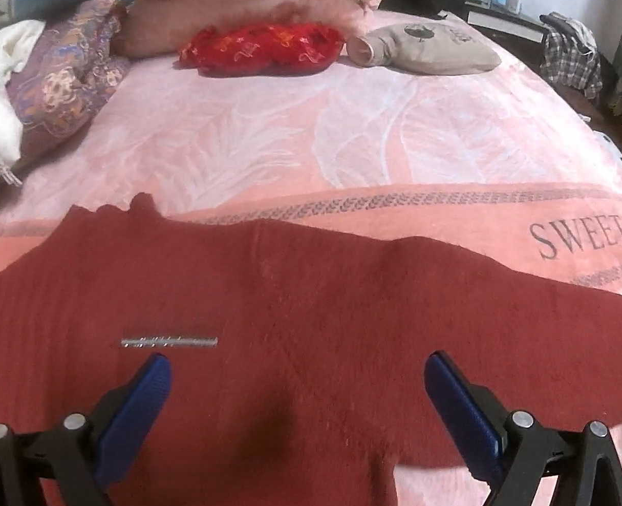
Operator: In the actual world, the beige cushion at x=426, y=48 is how far from the red pouch at x=261, y=43?
Robot: 268 mm
Operator: How much is the distance from the spot at pixel x=512, y=251 to the dark red knit sweater at x=298, y=324?
Robot: 200 mm
Operator: How far does the beige cushion at x=426, y=48 lie from the point of view of this shot?
Robot: 399 mm
Operator: For this image, is the dark red knit sweater at x=298, y=324 less than 90 mm away from the camera?
Robot: No
Operator: Of the red pouch at x=261, y=43 and the pink bed blanket at x=298, y=145, which sits deeper in the scene?
Robot: The red pouch
Operator: Looking at this photo, what's the depth of the spot at pixel x=239, y=29?
Robot: 466 mm
Operator: I'd like the distance from the camera to the spot at pixel x=337, y=20.
Robot: 463 mm
Operator: Determine the additional camera distance of the spot at pixel x=190, y=102 over the spot at pixel x=334, y=486.
Robot: 265 mm
